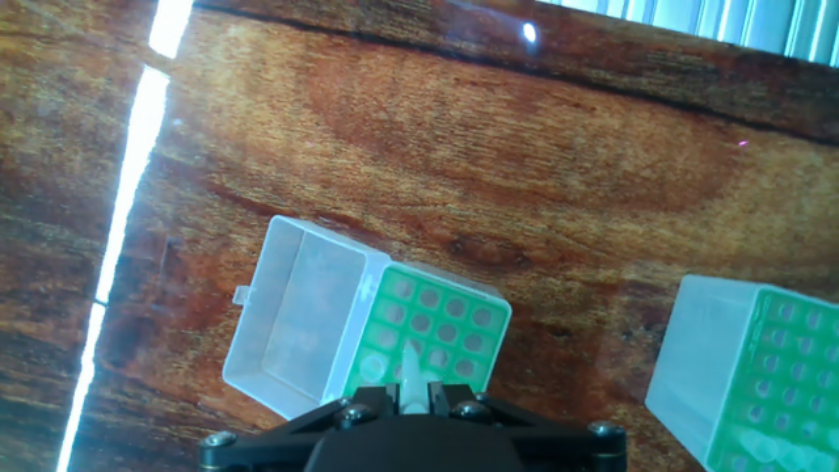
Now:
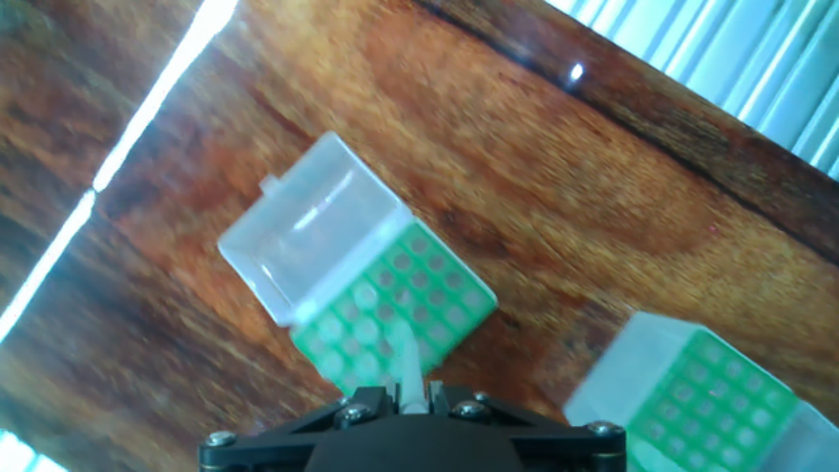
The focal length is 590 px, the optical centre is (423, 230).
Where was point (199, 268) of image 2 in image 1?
[225, 386]
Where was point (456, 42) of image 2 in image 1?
[401, 63]
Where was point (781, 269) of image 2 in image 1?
[816, 179]
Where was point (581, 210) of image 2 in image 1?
[589, 191]
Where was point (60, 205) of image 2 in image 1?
[62, 370]
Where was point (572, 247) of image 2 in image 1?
[593, 232]
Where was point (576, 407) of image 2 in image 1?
[657, 397]
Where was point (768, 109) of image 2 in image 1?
[746, 18]
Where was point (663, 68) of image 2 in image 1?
[623, 14]
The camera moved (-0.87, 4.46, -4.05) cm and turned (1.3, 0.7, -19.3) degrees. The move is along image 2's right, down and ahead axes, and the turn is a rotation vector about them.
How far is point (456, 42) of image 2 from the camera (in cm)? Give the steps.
In image 1: (401, 63)
Lens distortion: small
With the camera's turn undone = (401, 63) rotated by (-1.3, -0.7, 19.3) degrees = (448, 78)
Disparity in y = 78 − 42 = 36 px
Pixels from centre = 78 − 230 = -152 px
Depth = (focal length × move down − pixels from centre × move ahead) ÷ disparity = (590 × 4.46 − (-152) × (-4.05)) ÷ 36 = (2631.4 − 615.6) ÷ 36 = 2015.8 ÷ 36 = 56.0 cm
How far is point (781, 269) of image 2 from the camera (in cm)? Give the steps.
In image 1: (816, 179)
Lens distortion: small
With the camera's turn undone = (816, 179) rotated by (-1.3, -0.7, 19.3) degrees = (799, 323)
Disparity in y = 323 − 269 = 54 px
Pixels from centre = 323 − 230 = 93 px
Depth = (focal length × move down − pixels from centre × move ahead) ÷ disparity = (590 × 4.46 − 93 × (-4.05)) ÷ 54 = (2631.4 − (-376.65)) ÷ 54 = 3008.05 ÷ 54 = 55.7 cm
